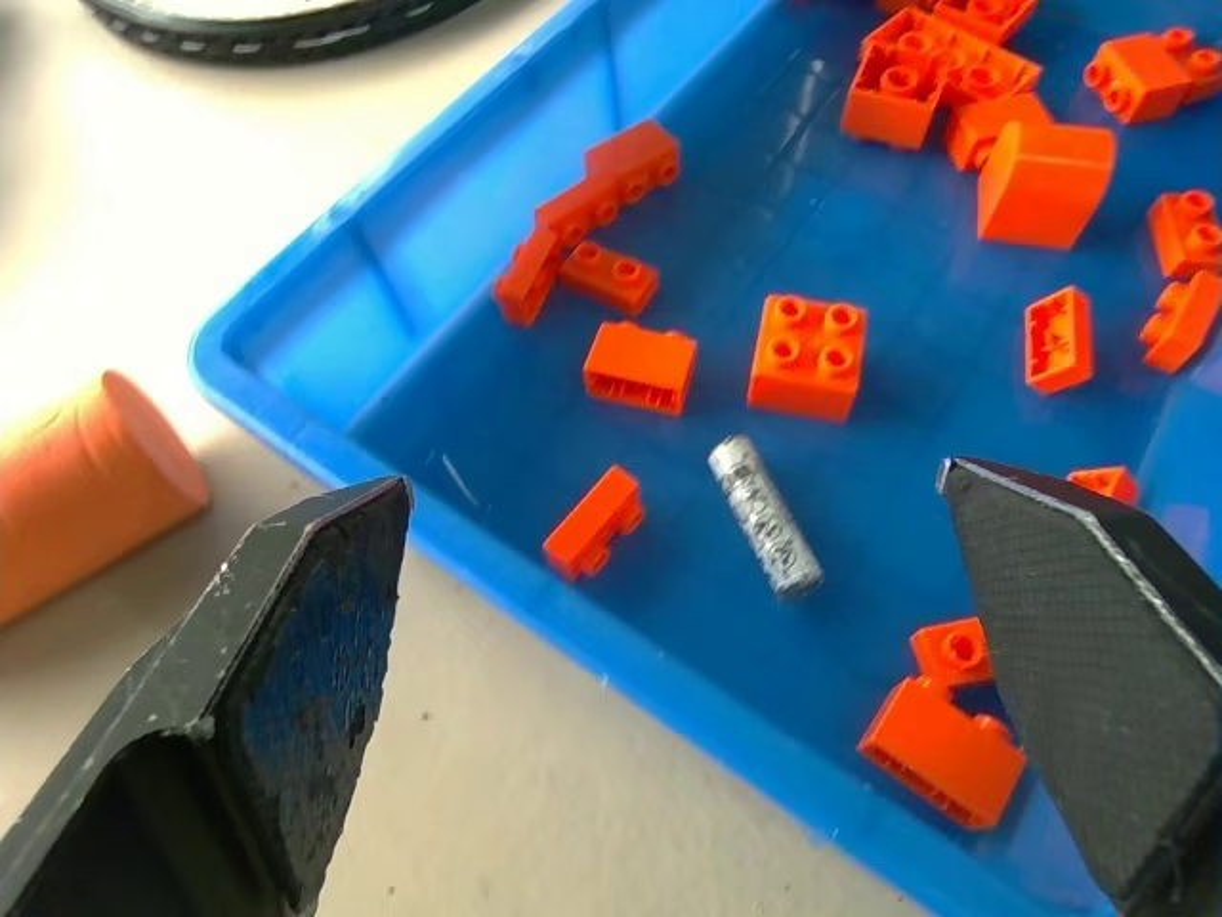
Query: What's the distance to the orange plastic toy bricks seen at (806, 356) from the camera position (metres)?
Result: The orange plastic toy bricks seen at (806, 356) sits about 0.216 m away.
Query: Give me the width of the orange plastic toy bricks seen at (806, 356), please. Use metres.
Result: Around 0.030 m across.
